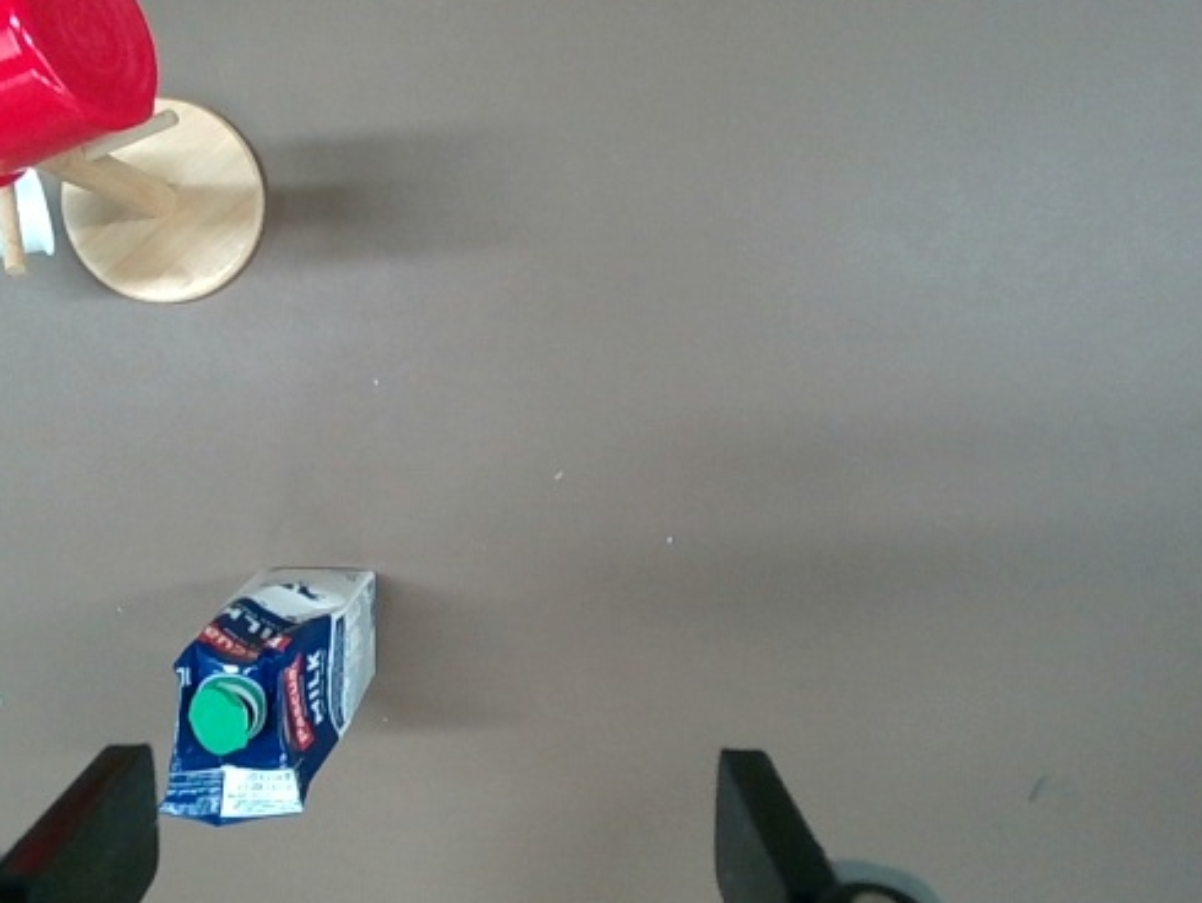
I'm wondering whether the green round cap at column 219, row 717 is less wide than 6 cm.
yes
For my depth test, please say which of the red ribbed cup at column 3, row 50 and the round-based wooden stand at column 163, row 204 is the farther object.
round-based wooden stand
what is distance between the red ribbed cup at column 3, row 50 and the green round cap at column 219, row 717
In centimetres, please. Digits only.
28.1
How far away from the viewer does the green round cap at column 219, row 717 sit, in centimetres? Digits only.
42.8
